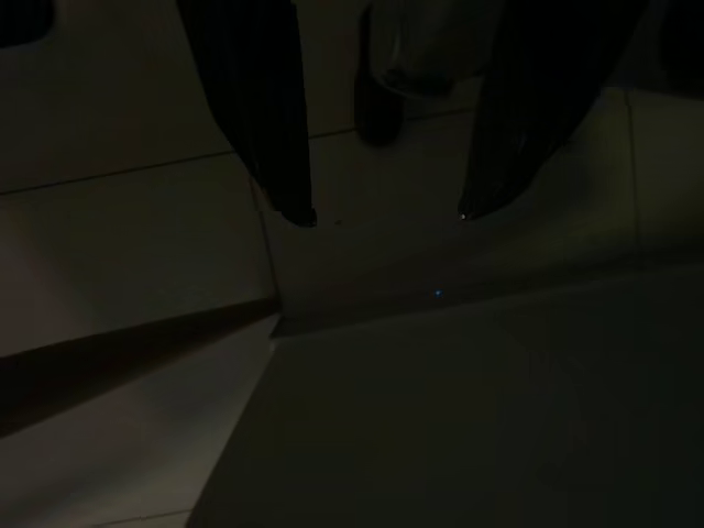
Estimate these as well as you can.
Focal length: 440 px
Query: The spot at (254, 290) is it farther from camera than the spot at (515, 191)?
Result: Yes
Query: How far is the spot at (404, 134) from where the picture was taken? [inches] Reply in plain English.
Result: In this image, the depth of the spot at (404, 134) is roughly 25.4in.
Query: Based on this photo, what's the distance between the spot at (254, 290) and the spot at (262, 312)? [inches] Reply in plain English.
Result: From the spot at (254, 290) to the spot at (262, 312) it is 3.3in.
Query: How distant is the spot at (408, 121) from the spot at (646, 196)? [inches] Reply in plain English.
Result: The direct distance between the spot at (646, 196) and the spot at (408, 121) works out to 15.5in.
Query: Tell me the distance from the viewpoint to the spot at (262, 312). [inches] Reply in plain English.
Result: From where the picture was taken, the spot at (262, 312) is about 24.0in away.
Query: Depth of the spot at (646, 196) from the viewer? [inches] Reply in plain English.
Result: From the lens, the spot at (646, 196) is about 26.7in away.
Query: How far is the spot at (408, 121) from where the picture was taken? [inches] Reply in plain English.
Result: The estimated depth of the spot at (408, 121) from the camera is 25.3in.
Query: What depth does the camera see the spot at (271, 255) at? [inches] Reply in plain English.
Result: Looking through the camera, the spot at (271, 255) is about 26.9in away.
